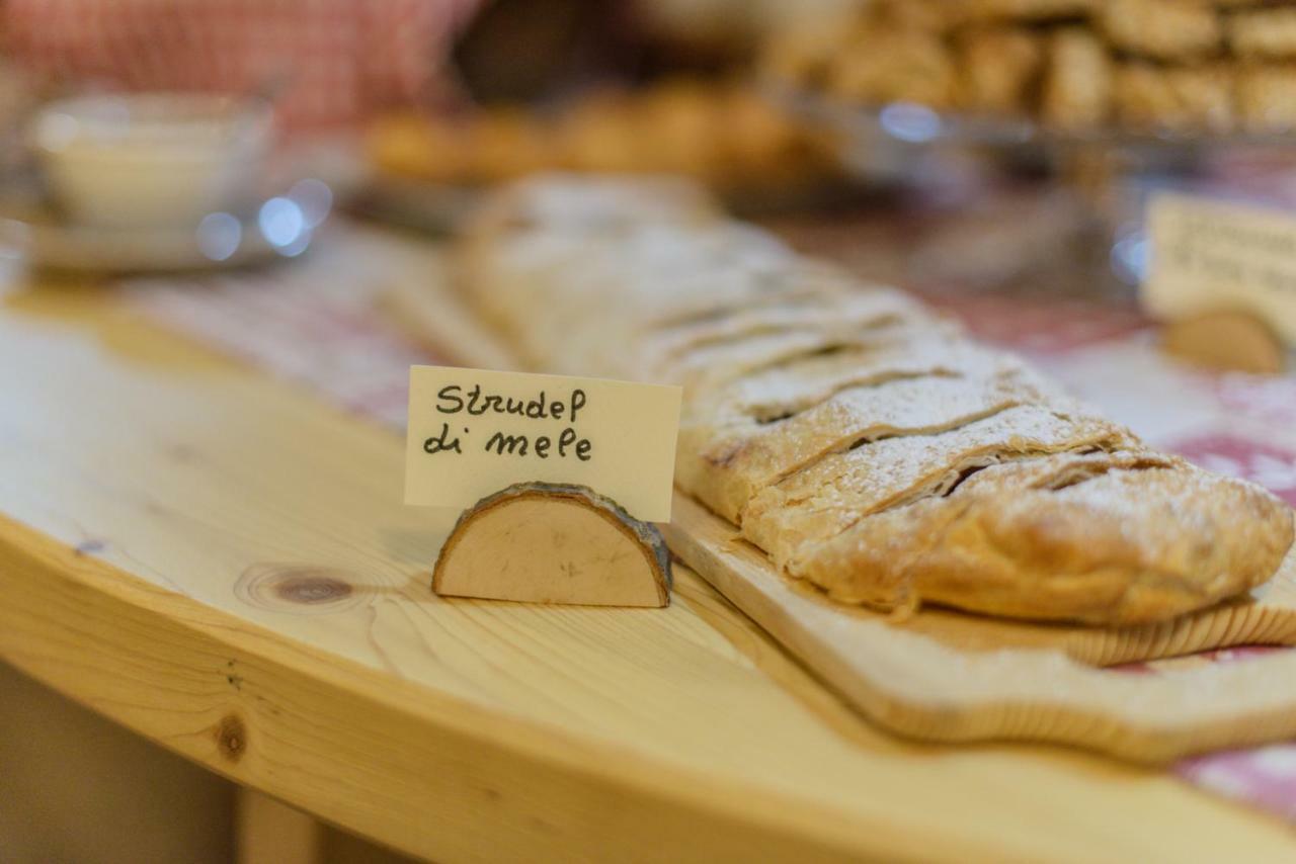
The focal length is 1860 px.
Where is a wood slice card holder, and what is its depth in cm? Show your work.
Pixel: (554, 549)
Edge pixels: (442, 546), (667, 557)
Apparent span = sqrt((667 - 442)^2 + (557 - 546)^2) = 225 px
True span ≈ 7.0 cm
Distance = focal length * true span / apparent span = 1860 * 7.0 / 225 = 57.9 cm
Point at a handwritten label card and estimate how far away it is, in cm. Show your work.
Pixel: (538, 437)
Edge pixels: (408, 429), (672, 444)
Apparent span = sqrt((672 - 408)^2 + (444 - 429)^2) = 264 px
True span ≈ 8.3 cm
Distance = focal length * true span / apparent span = 1860 * 8.3 / 264 = 58.5 cm
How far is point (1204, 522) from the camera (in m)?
0.549
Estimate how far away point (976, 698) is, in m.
0.520
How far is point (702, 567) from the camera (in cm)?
60.2
